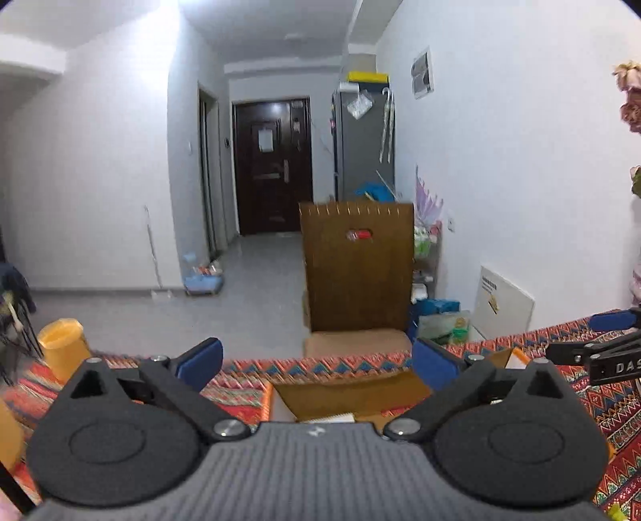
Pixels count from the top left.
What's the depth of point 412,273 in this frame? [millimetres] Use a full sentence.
Along the camera's viewing axis, point 412,273 is 1021 mm out.
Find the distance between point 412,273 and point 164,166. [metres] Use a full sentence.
The distance separating point 412,273 and point 164,166 is roughly 2.14 m.
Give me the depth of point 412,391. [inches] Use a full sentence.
In this image, the depth of point 412,391 is roughly 13 in.
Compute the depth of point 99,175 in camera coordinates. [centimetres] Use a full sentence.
The camera sees point 99,175 at a depth of 210 cm.
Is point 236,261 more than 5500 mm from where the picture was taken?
no
